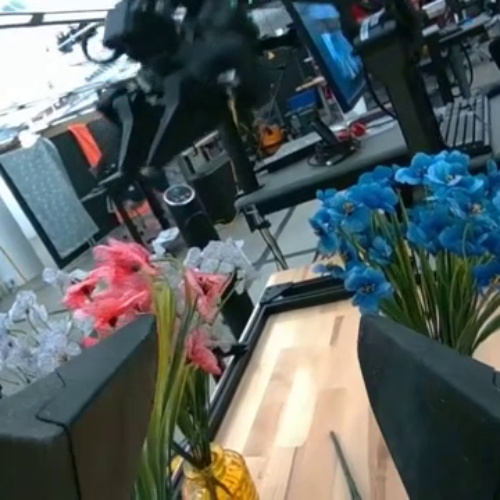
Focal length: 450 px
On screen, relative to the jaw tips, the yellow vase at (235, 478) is lower.
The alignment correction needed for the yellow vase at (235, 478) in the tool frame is 0.2 in to the right and 12.4 in down.
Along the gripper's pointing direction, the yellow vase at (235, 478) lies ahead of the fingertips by 10.0 in.
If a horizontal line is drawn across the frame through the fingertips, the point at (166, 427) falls below it.
